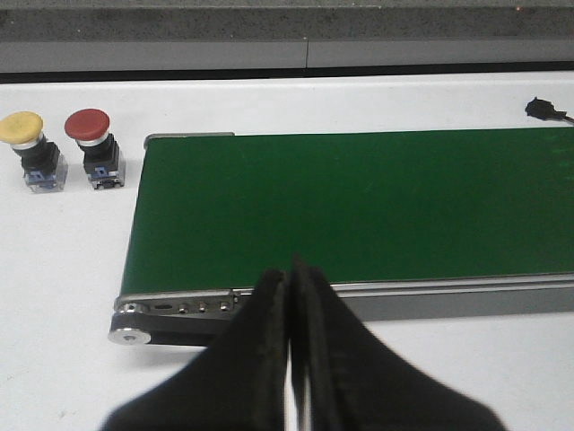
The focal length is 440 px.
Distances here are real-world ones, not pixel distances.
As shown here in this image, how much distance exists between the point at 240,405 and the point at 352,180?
32.1 centimetres

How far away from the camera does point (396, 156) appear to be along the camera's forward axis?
1.283ft

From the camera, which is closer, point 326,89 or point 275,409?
point 275,409

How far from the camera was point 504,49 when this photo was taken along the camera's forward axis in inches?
22.23

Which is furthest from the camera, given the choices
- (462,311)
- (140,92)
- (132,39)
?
(140,92)

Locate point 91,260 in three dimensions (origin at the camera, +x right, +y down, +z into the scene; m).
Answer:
(-0.175, 0.058, 0.396)

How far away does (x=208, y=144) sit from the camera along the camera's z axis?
0.393m

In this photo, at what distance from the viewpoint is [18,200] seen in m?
0.432

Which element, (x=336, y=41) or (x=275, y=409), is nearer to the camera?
(x=275, y=409)

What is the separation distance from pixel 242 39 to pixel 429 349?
14.98 inches

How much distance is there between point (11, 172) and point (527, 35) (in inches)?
23.67

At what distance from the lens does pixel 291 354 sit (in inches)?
4.50

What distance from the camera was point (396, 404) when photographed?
60 mm

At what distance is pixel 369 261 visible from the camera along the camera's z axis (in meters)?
0.326

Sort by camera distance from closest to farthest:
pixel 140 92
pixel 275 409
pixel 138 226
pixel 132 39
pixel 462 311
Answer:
pixel 275 409
pixel 138 226
pixel 462 311
pixel 132 39
pixel 140 92

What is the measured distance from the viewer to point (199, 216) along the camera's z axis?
346 millimetres

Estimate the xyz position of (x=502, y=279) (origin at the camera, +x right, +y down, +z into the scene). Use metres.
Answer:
(0.156, 0.061, 0.323)

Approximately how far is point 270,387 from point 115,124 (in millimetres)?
489

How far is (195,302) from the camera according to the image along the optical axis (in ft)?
1.005

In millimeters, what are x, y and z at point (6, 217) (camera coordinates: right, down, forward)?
(-266, 21, 420)

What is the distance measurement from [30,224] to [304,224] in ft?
0.869

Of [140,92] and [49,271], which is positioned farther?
[140,92]
